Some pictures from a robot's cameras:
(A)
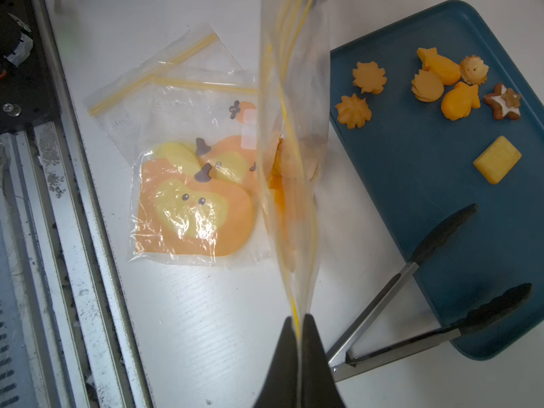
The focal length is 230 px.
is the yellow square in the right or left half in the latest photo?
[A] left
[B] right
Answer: B
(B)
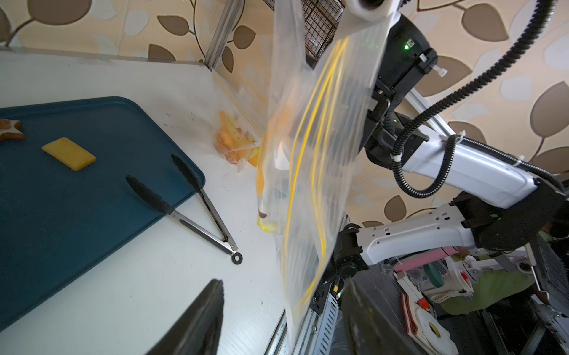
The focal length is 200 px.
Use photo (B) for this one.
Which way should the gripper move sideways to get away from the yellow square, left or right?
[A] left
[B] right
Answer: B
